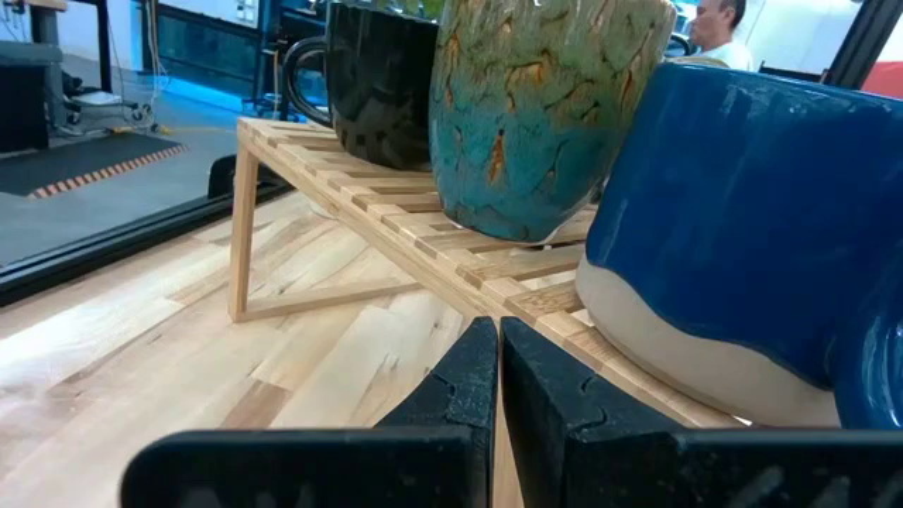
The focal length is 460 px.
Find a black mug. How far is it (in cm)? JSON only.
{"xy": [377, 44], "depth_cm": 26.7}
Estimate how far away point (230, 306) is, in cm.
39.7
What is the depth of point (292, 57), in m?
0.333
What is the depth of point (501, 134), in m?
0.203
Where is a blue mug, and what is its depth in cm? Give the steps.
Position in the image: (741, 273)
Opposite edges: (737, 414), (749, 74)
Apparent span = √((749 - 737)² + (414 - 74)²) = 340 px
Physical span ≈ 10.3 cm
Depth = focal length × physical span / apparent span = 460 × 10.3 / 340 = 13.9 cm
